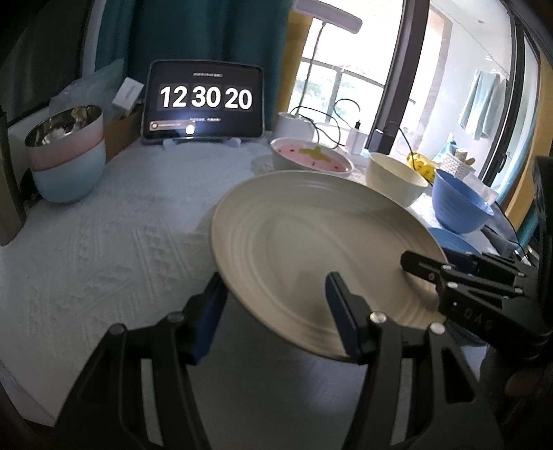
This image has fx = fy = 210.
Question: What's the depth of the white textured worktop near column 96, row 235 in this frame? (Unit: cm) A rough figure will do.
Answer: 16

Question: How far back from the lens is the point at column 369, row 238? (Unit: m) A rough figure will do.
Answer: 0.18

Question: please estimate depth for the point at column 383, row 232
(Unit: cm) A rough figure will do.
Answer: 19

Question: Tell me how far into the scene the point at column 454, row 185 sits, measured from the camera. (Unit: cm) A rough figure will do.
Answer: 36

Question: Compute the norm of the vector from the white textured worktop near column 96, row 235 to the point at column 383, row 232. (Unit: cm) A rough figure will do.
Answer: 29

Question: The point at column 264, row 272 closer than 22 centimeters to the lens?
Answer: Yes.

